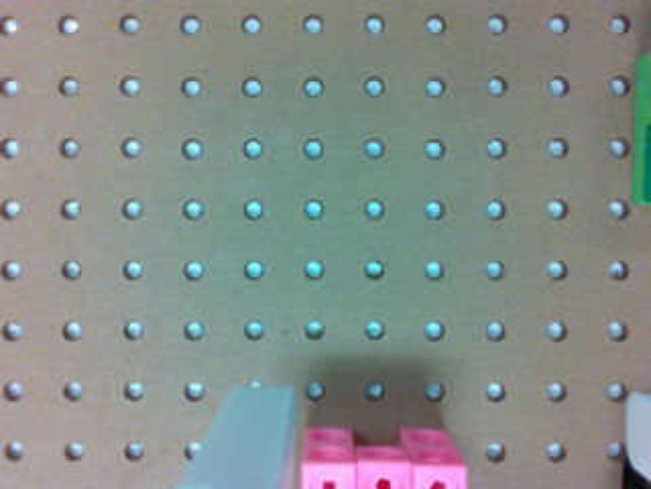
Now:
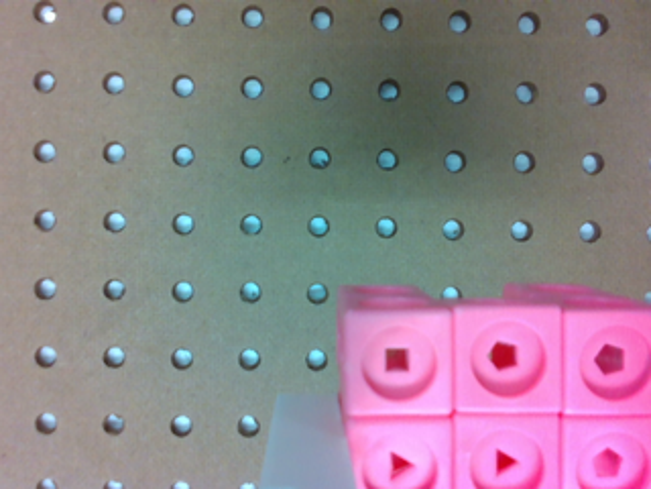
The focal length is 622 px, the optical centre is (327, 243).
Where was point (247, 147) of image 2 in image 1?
[250, 321]
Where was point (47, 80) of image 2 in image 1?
[74, 268]
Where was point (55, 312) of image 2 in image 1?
[83, 472]
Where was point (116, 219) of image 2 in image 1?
[135, 387]
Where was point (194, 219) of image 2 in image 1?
[204, 386]
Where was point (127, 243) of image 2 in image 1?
[144, 410]
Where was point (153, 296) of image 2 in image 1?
[168, 456]
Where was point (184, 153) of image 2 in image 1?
[194, 328]
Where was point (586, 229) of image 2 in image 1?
[554, 388]
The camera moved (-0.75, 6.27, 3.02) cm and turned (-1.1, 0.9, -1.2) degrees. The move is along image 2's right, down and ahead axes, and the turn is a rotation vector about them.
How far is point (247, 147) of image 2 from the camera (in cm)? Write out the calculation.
In image 1: (250, 321)
Lens distortion: small
With the camera's turn undone = (250, 321) rotated by (1.1, -0.9, 1.2) degrees = (239, 307)
Parallax in y = 307 − 147 = 160 px
Pixels from centre = 307 − 243 = 64 px
Depth = (focal length × move down − pixels from centre × move ahead) / parallax = (622 × 6.27 − 64 × 3.02) / 160 = (3899.94 − 193.28) / 160 = 3706.66 / 160 = 23.2 cm
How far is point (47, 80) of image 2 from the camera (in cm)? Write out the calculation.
In image 1: (74, 268)
Lens distortion: small
With the camera's turn undone = (74, 268) rotated by (1.1, -0.9, 1.2) degrees = (62, 251)
Parallax in y = 251 − 80 = 171 px
Pixels from centre = 251 − 243 = 8 px
Depth = (focal length × move down − pixels from centre × move ahead) / parallax = (622 × 6.27 − 8 × 3.02) / 171 = (3899.94 − 24.16) / 171 = 3875.78 / 171 = 22.7 cm
